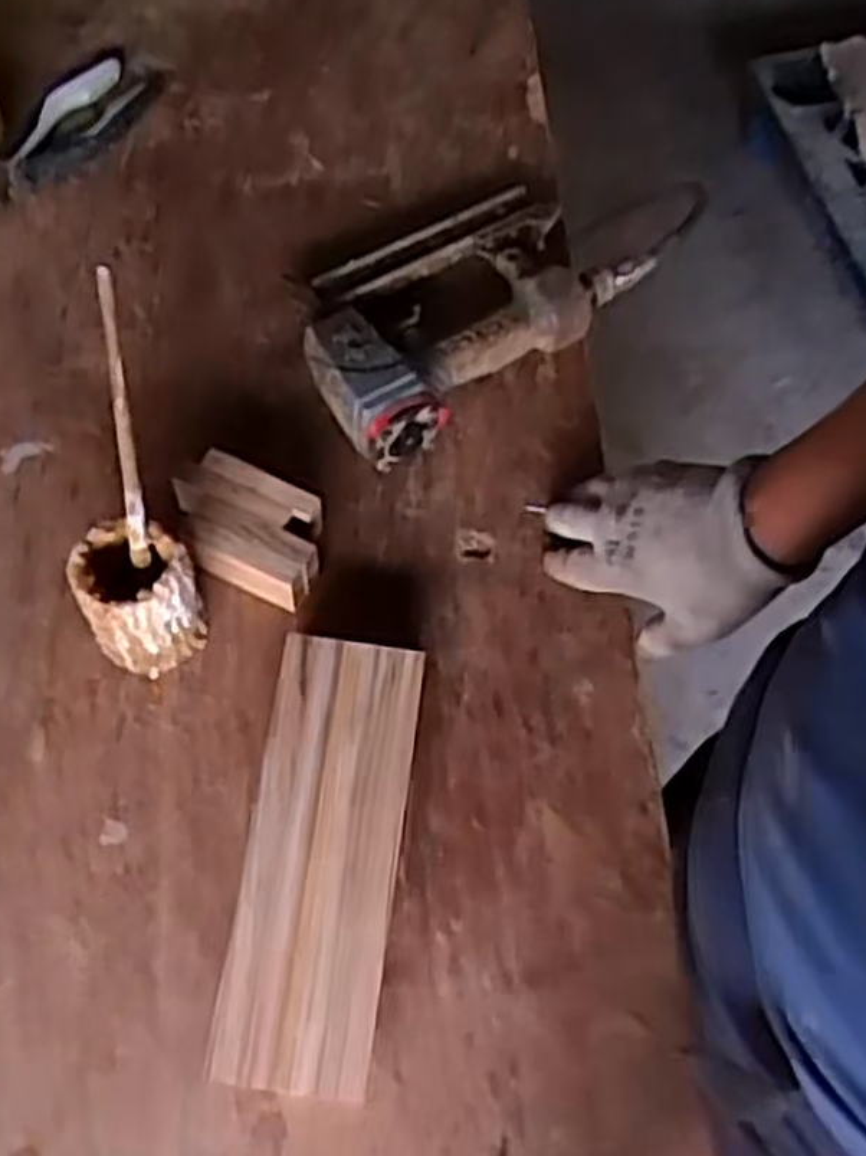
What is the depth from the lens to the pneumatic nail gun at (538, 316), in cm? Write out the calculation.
Opposite edges: (343, 434), (696, 185)
Actual size across the view ≈ 31.2 cm
Size in pixels = √((696 − 343)² + (434 − 185)²) = 432 px
Focal length ≈ 1110 px
Depth = focal length × actual size / size in pixels = 1110 × 31.2 / 432 = 80.2 cm
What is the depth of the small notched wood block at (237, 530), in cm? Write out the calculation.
Opposite edges: (174, 491), (319, 561)
Actual size across the view ≈ 10.5 cm
Size in pixels = √((319 − 174)² + (561 − 491)²) = 161 px
Depth = focal length × actual size / size in pixels = 1110 × 10.5 / 161 = 72.4 cm
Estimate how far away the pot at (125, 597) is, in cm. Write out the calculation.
Opposite edges: (103, 523), (178, 668)
Actual size across the view ≈ 10.0 cm
Size in pixels = √((178 − 103)² + (668 − 523)²) = 163 px
Depth = focal length × actual size / size in pixels = 1110 × 10.0 / 163 = 68.1 cm
